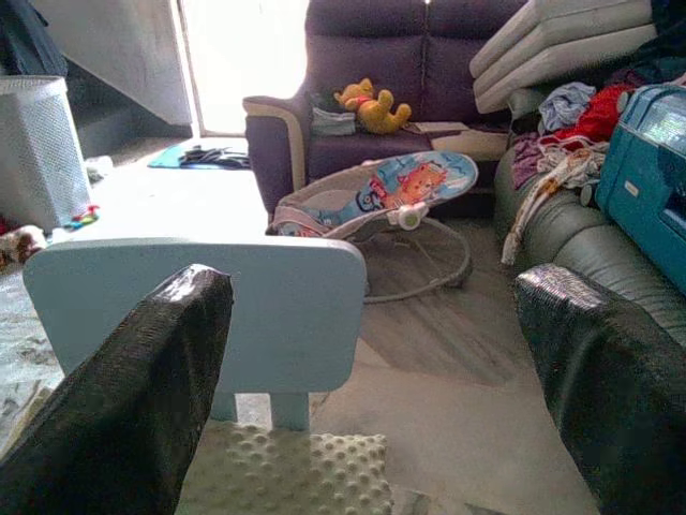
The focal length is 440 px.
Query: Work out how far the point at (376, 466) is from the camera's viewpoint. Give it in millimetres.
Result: 521 mm
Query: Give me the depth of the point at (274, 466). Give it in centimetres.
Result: 49.6 cm
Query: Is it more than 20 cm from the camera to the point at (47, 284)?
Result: yes
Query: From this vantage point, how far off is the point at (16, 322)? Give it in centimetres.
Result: 133.1 cm
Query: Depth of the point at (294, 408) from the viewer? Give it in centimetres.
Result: 54.7 cm
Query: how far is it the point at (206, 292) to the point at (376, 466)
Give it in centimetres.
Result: 50.6 cm
